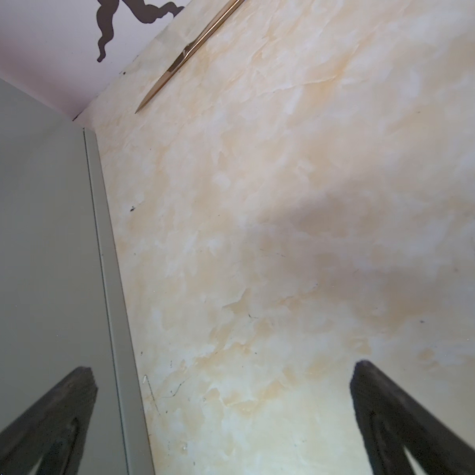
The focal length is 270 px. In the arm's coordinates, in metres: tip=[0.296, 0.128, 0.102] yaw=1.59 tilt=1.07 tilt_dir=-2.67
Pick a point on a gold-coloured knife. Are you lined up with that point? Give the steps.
Gold-coloured knife: at (221, 17)
Spot straight below the gripper: (312, 368)
Offset right in the image ≈ -0.050 m
Offset up in the image ≈ 0.359 m
Image right, in the arm's axes = (cos(yaw), sin(yaw)) = (cos(1.59), sin(1.59)) = (-0.019, 1.000)
Image up, in the arm's axes = (-sin(yaw), cos(yaw)) = (-1.000, -0.019)
Move = offset right × image right + offset up × image up = -0.050 × (-0.019, 1.000) + 0.359 × (-1.000, -0.019) = (-0.358, -0.057) m
Target = tip + move = (0.296, 0.128) + (-0.358, -0.057) = (-0.062, 0.071) m
Distance to move = √((-0.358)² + (-0.057)²) = 0.363 m
Lined up (within 0.02 m)? 0.363 ≥ 0.02, so no
